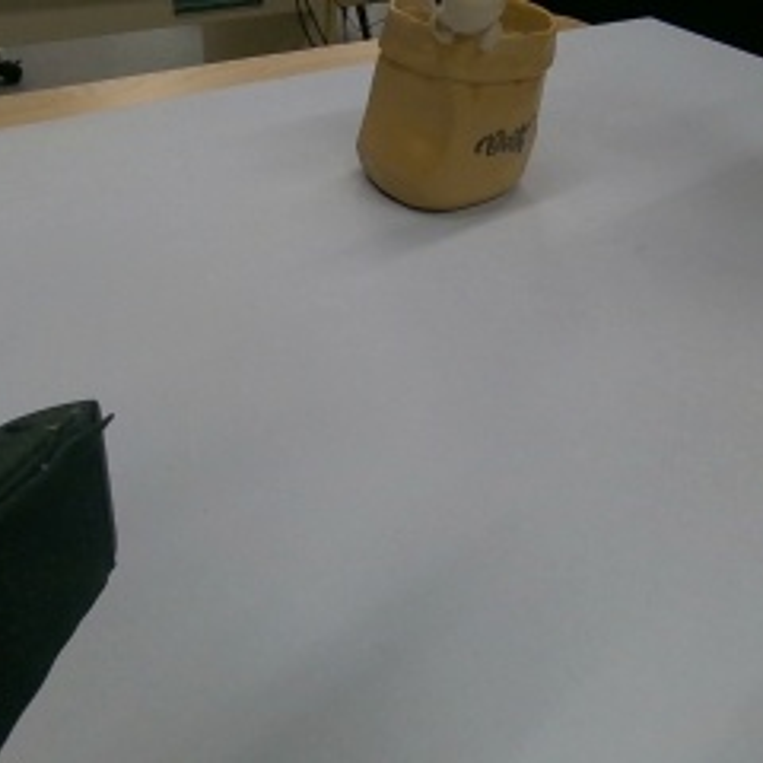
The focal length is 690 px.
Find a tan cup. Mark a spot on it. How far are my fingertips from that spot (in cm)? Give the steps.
Where the fingertips would meet: pixel (428, 427), depth ~ 11.4 cm
Tan cup: pixel (456, 93), depth ~ 28.5 cm
Forward = object depth - fingertip depth = 28.5 - 11.4 = 17.1 cm
Right of the fingertips ~ 2.6 cm
Down from the fingertips ~ -12.7 cm
Distance = sqrt(forward**2 + right**2 + down**2) = sqrt(17.1**2 + 2.6**2 + (-12.7)**2) = 21.5 cm
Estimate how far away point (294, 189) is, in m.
0.33
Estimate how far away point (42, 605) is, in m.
0.07
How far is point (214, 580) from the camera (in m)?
0.17
